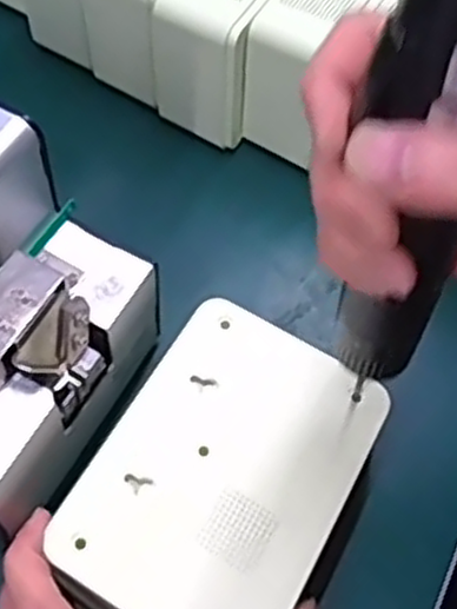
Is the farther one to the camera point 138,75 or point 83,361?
point 138,75

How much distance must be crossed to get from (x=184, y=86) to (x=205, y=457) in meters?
0.223

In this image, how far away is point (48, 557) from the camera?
35.5 cm

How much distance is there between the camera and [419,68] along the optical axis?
0.678 feet

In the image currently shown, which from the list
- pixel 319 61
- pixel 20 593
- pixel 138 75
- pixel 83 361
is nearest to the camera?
pixel 319 61

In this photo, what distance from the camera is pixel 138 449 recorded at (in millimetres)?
380

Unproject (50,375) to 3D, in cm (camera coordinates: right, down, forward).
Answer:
(-7.5, 2.9, 36.4)

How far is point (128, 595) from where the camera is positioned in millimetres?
352

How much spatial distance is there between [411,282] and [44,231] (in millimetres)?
197

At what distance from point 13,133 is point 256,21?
0.167 meters

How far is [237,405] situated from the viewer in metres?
0.391

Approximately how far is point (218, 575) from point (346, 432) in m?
0.082

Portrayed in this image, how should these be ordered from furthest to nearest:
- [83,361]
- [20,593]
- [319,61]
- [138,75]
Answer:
1. [138,75]
2. [83,361]
3. [20,593]
4. [319,61]

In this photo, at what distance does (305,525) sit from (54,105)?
32.8cm

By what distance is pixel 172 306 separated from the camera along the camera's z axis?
534mm

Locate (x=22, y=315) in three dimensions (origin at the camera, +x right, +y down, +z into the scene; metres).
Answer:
(-0.084, 0.003, 0.350)

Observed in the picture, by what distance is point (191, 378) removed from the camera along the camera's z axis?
0.396 meters

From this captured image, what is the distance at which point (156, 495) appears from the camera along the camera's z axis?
1.221 ft

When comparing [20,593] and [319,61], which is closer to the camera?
[319,61]

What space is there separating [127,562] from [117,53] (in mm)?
296

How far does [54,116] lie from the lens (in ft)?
1.825

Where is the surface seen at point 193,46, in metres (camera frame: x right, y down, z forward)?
(-0.020, -0.144, 0.452)
